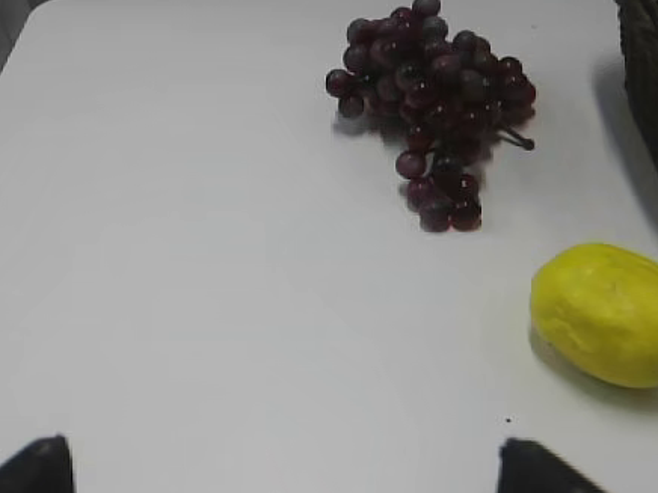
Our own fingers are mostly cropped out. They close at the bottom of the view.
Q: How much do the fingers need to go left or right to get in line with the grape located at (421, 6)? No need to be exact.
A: right 4 inches
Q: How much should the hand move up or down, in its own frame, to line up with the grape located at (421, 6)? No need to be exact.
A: up 3 inches
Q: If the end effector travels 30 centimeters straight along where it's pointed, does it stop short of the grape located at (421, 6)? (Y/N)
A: Y
